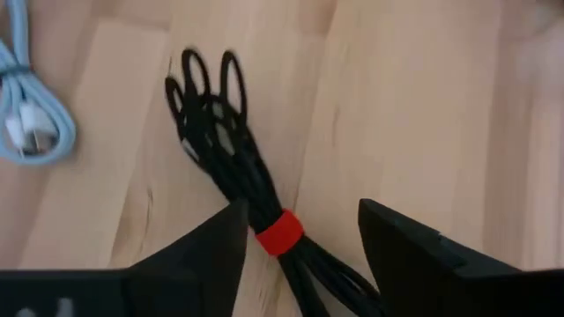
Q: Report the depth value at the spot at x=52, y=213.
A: 0.148 m
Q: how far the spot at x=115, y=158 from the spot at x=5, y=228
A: 0.062 m
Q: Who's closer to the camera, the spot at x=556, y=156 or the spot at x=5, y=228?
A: the spot at x=5, y=228
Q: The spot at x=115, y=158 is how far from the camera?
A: 0.155 m
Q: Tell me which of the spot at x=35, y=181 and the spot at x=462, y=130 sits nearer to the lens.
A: the spot at x=35, y=181
